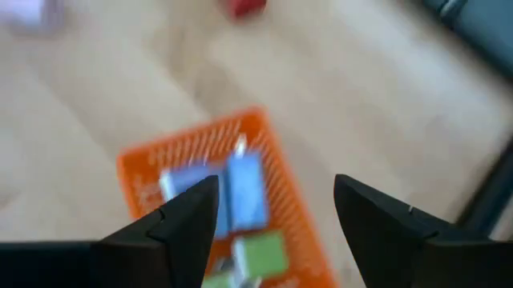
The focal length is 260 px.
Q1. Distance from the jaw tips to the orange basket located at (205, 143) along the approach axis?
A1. Around 3.5 inches to go.

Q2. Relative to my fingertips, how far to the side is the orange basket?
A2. Maybe 1.9 inches left.

